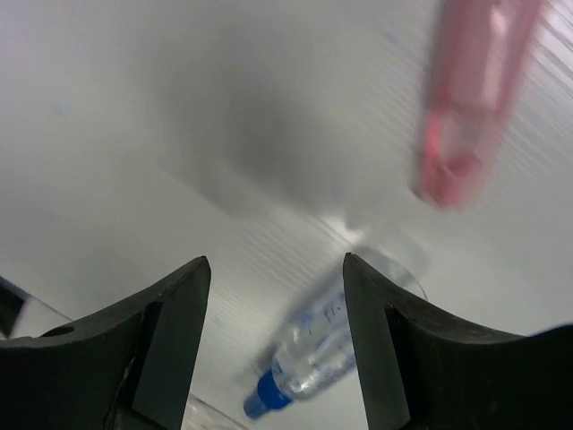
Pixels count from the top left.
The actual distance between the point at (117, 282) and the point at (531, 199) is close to 21.6 cm.
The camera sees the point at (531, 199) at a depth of 14.6 cm.
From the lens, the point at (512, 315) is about 17.4 cm away.
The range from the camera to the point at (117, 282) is 20.8 cm.
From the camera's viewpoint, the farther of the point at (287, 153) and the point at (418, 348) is the point at (287, 153).
